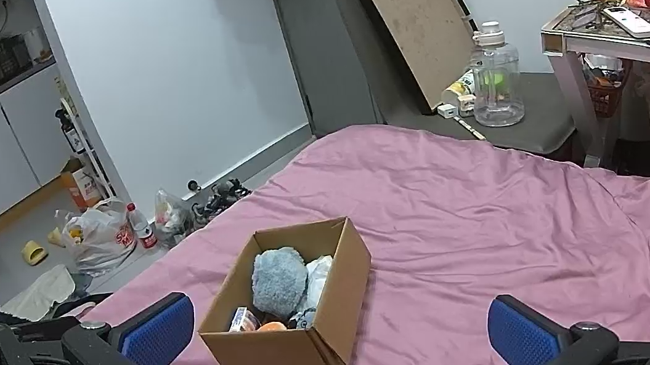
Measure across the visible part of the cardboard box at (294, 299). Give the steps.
Actual size: about 18.2 cm
Endpoints: (214, 299), (362, 300)
Size in pixels = sqrt((362 - 214)^2 + (300 - 299)^2) = 148 px
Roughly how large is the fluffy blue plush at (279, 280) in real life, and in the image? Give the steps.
Actual size: about 9.2 cm
Endpoints: (279, 248), (279, 317)
Size in pixels = 317 - 248 = 69 px
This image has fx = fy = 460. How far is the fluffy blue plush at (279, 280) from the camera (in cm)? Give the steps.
Distance from the camera = focal length * actual size / size in pixels = 460 * 9.2 / 69 = 61.3 cm
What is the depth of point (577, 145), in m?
0.92
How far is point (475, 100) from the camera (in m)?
1.01
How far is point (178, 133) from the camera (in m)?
1.73
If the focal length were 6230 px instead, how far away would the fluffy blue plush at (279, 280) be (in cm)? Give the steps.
Distance from the camera = focal length * actual size / size in pixels = 6230 * 9.2 / 69 = 830.7 cm
